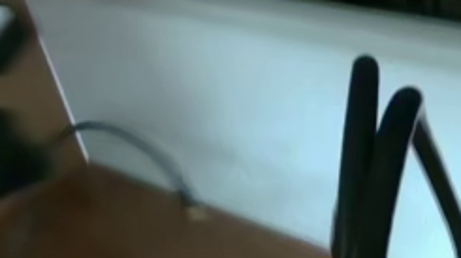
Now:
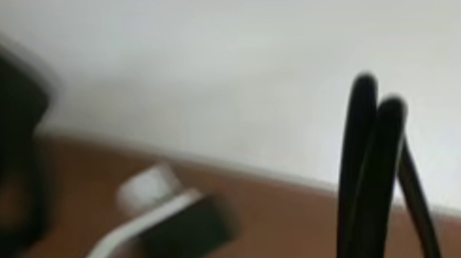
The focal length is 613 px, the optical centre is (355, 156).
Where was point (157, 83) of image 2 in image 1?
[298, 173]
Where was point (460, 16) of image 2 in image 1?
out of view
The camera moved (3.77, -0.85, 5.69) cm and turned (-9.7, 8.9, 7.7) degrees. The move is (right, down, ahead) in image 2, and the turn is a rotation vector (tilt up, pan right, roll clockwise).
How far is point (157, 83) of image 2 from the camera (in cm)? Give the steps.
Match in image 1: (298, 173)
Lens distortion: small
Without the rotation = (298, 173) rotated by (9.7, -8.9, -7.7) degrees = (195, 82)
Disparity in x = 195 - 157 = 38 px
Pixels from centre = 195 - 355 = -160 px
Depth = (focal length * move right - pixels from centre * move ahead) / disparity = (613 * 3.77 - (-160) * 5.69) / 38 = (2311.01 - (-910.4)) / 38 = 3221.41 / 38 = 84.8 cm
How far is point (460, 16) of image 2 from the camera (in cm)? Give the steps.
Match in image 1: out of view, so can't triangulate
Depth ≈ 61.5 cm
